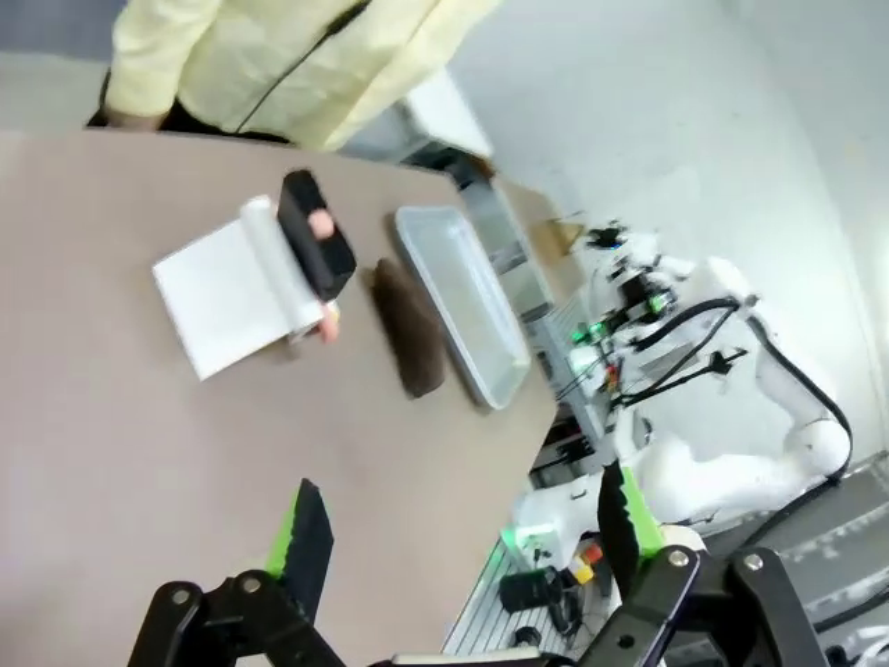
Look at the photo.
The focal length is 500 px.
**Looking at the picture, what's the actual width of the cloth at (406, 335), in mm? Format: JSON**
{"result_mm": 64}

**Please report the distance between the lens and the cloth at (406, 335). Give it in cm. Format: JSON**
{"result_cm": 62.3}

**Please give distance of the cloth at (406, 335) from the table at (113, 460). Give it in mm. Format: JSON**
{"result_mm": 398}

